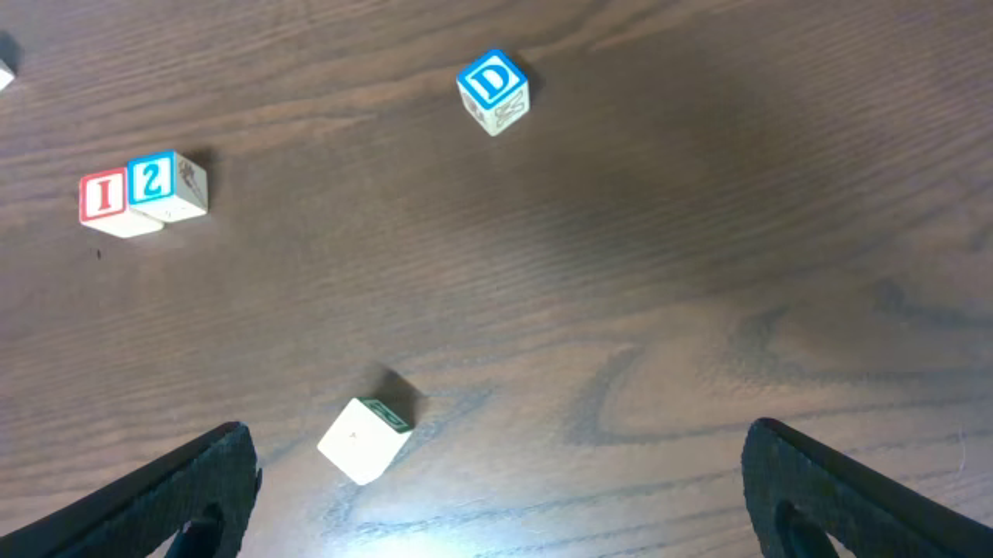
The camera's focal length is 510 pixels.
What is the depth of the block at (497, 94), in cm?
28.4
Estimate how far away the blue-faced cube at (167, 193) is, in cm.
31.3
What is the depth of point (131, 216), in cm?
29.1
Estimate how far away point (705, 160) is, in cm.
28.4
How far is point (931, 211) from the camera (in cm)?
26.4
